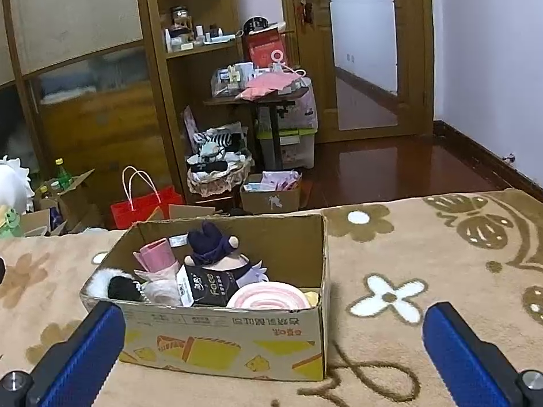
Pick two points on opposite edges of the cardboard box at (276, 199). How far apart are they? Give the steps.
Real size ≈ 24.0 cm
Edges: (241, 201), (300, 198)
Size in pixels = √((300 − 241)² + (201 − 198)²) = 59 px
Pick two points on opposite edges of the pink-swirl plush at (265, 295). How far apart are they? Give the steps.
Real size ≈ 6.6 cm
Edges: (232, 295), (304, 295)
Size in pixels = 304 − 232 = 72 px
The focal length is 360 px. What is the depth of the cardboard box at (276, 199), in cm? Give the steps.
Distance from the camera = focal length × real size ÷ size in pixels = 360 × 24.0 ÷ 59 = 146.4 cm
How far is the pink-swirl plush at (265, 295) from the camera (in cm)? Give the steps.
Distance from the camera = focal length × real size ÷ size in pixels = 360 × 6.6 ÷ 72 = 33.0 cm
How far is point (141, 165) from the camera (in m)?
1.585
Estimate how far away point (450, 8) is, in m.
1.678
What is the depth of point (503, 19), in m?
1.249
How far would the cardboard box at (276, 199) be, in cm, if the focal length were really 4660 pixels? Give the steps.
Distance from the camera = focal length × real size ÷ size in pixels = 4660 × 24.0 ÷ 59 = 1895.6 cm
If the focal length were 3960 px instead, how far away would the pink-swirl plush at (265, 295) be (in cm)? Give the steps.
Distance from the camera = focal length × real size ÷ size in pixels = 3960 × 6.6 ÷ 72 = 363.0 cm
